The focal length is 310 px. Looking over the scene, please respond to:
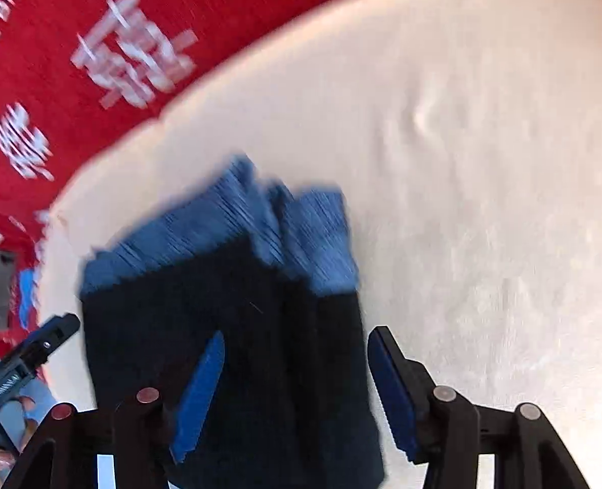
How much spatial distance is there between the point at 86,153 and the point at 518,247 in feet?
1.764

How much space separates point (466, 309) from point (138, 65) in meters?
0.357

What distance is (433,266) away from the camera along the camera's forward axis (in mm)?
154

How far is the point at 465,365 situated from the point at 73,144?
1.752 ft

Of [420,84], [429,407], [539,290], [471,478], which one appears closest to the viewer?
[471,478]

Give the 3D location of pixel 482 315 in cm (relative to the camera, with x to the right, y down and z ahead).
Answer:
(9.0, 3.4, 13.4)

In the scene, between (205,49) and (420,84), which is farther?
(205,49)

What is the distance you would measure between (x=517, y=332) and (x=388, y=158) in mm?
121

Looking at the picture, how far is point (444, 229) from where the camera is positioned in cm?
15.4

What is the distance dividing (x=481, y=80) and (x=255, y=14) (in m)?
0.191

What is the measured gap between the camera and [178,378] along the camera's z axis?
0.268 feet

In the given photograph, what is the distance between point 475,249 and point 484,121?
7.4 centimetres

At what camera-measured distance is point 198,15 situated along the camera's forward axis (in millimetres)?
210

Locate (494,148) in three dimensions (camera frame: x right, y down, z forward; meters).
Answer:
(0.106, -0.054, 0.142)

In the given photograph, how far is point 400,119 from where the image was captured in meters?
0.174

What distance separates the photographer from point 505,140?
0.139 m

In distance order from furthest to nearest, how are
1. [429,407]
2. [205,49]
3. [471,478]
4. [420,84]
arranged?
[205,49] → [420,84] → [429,407] → [471,478]

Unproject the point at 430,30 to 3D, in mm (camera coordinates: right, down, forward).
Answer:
(89, -149, 165)

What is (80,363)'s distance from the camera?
1.227ft

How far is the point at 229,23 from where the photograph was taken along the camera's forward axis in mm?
222

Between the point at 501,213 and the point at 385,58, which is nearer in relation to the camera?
the point at 501,213

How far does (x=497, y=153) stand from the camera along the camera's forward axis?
14.1 centimetres

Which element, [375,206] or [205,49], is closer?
[375,206]
